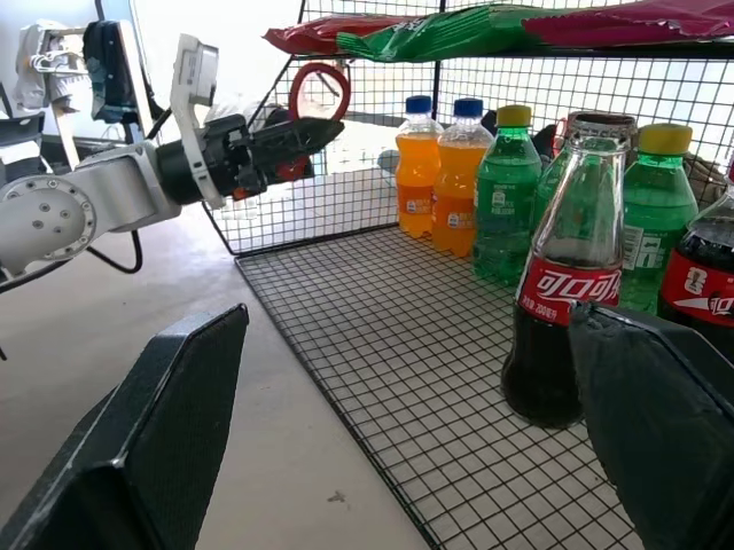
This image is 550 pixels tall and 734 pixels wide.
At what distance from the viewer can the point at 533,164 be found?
39.2cm

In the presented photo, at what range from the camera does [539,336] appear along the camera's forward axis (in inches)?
10.21

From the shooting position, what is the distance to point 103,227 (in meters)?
0.327

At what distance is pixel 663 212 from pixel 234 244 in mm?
426

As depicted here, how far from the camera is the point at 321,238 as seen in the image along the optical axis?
0.544 metres

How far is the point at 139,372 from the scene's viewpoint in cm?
6.9

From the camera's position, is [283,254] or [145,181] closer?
[145,181]

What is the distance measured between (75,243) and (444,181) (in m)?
0.332

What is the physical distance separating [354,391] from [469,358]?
0.092 metres

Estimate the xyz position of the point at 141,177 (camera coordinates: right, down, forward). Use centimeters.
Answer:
(-16.9, -7.2, 33.8)

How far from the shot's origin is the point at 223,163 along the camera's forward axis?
0.340 m

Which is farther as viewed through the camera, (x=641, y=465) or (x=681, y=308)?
(x=681, y=308)

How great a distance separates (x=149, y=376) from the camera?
2.66 inches

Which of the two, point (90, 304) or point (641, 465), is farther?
point (90, 304)

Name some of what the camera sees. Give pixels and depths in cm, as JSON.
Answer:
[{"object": "bottle", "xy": [570, 275], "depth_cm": 24.1}]

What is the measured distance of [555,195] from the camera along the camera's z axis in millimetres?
243

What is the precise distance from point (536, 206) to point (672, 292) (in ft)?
0.415

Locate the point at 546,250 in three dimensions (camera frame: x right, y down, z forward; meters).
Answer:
(0.099, -0.013, 0.248)
